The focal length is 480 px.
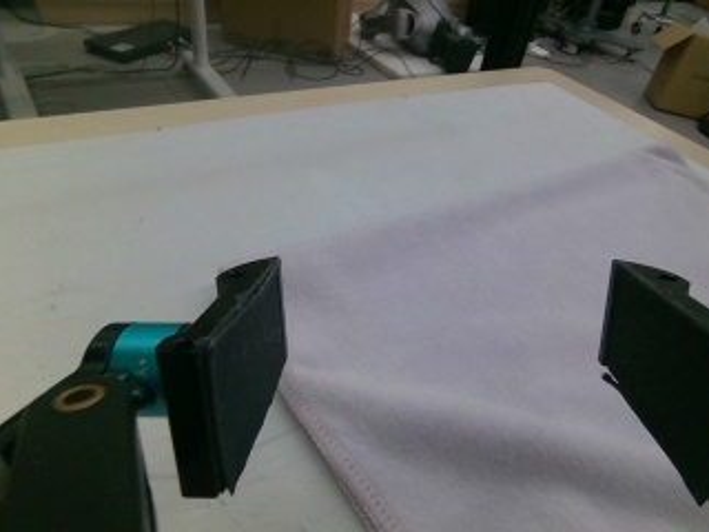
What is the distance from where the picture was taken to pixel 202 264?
0.231 metres

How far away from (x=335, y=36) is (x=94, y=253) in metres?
2.053

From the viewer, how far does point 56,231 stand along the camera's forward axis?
23.7 cm

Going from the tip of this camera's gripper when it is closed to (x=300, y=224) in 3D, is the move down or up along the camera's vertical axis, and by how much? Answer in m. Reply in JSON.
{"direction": "up", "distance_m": 0.028}

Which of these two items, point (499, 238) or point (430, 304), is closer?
point (430, 304)

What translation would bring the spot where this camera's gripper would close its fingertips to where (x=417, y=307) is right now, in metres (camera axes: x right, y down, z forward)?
(0.010, 0.013, 0.115)

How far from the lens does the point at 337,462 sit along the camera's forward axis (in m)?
0.166

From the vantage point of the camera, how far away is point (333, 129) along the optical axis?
1.149ft

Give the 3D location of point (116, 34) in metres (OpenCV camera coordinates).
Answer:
(-0.925, -0.906, 1.943)

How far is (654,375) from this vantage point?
81 mm

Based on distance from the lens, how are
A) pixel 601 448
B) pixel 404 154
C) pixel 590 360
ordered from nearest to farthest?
1. pixel 601 448
2. pixel 590 360
3. pixel 404 154

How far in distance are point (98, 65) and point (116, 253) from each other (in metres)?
1.901

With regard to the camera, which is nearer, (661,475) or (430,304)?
(661,475)

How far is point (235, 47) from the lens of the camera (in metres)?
2.076

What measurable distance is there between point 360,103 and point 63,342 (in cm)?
28.7

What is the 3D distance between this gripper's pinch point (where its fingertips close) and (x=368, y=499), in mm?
86

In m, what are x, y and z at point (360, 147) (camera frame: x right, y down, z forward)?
(0.005, -0.083, 0.335)

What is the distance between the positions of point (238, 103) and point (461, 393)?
1.003ft

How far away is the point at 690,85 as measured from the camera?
87.54 inches

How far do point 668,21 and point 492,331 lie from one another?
439.1cm

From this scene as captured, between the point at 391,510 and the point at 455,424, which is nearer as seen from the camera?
the point at 391,510

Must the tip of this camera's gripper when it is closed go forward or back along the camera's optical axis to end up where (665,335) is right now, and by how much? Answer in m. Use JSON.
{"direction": "back", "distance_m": 0.033}

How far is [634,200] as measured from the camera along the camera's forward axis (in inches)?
13.21

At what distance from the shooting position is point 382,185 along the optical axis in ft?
0.994

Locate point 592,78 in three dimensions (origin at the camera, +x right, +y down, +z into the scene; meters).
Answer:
(1.290, -1.016, 2.483)

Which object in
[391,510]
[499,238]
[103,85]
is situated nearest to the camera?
[391,510]

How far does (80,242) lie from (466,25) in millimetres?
2600
